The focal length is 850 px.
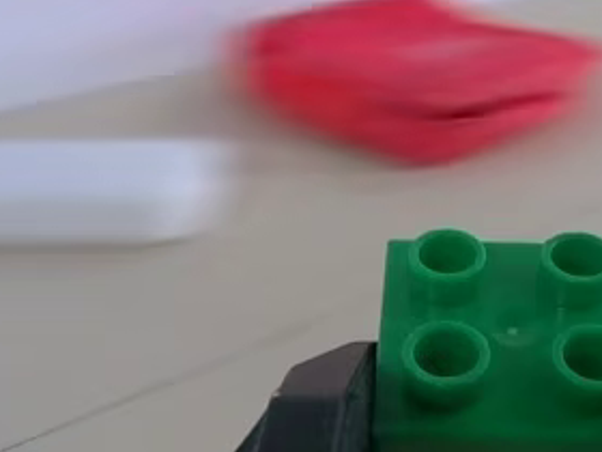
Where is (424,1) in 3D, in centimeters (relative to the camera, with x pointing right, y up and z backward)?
(10.9, 19.5, -75.2)

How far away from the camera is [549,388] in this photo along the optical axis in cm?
8.8

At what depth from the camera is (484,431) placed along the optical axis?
85mm

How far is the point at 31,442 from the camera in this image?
337mm

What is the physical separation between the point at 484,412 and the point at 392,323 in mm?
16

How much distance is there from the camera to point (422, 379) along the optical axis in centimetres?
8.5

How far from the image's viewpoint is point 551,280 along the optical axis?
3.75 inches

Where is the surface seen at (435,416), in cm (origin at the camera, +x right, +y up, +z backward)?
(1.4, -2.0, -8.7)

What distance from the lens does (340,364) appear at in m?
0.088

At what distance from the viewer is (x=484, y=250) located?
99 millimetres

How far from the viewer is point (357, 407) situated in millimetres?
82

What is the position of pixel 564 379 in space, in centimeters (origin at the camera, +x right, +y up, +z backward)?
(2.7, -1.6, -8.4)

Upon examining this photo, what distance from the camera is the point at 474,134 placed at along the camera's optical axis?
1.725 ft
